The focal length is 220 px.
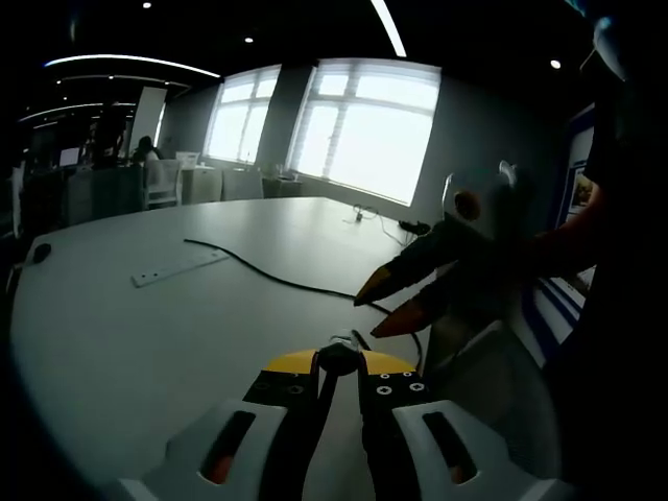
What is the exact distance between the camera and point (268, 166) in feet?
10.233

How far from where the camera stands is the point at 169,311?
32.3 centimetres

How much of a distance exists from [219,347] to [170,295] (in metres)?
0.181

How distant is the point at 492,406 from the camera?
200 mm

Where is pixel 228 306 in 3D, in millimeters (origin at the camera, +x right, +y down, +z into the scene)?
(-225, 111, 403)

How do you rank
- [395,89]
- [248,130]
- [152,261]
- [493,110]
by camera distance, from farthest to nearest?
1. [248,130]
2. [395,89]
3. [493,110]
4. [152,261]

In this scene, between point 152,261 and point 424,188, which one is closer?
point 152,261

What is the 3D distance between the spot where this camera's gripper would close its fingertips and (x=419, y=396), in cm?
5.6

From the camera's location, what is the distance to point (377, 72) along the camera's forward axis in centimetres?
214.6

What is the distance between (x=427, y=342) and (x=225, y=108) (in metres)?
5.264

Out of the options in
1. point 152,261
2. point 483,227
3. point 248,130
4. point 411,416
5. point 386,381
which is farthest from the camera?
point 248,130

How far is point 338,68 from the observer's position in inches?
93.36

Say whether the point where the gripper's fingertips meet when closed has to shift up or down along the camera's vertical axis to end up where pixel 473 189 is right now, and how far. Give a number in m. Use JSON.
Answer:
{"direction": "up", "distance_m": 0.111}

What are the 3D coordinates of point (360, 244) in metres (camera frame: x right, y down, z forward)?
(0.107, -0.036, 1.027)

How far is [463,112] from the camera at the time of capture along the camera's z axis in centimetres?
173.7

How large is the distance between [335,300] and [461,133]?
2.296 metres

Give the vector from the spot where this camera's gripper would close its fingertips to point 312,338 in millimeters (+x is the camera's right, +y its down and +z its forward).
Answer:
(-51, 104, 276)

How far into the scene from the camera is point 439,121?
1899mm

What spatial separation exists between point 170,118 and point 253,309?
8046mm

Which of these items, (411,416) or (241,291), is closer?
(411,416)

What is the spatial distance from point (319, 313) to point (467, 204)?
38.3cm

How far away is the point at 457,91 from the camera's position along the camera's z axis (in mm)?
1697

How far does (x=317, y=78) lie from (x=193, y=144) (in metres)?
3.578

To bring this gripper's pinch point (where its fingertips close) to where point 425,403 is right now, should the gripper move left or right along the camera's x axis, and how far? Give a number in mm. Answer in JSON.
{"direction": "right", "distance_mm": 28}

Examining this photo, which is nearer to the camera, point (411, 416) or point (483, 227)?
point (411, 416)

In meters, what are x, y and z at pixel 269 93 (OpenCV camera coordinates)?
(-1.189, -2.781, 2.989)

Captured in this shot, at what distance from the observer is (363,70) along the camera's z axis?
2220 mm
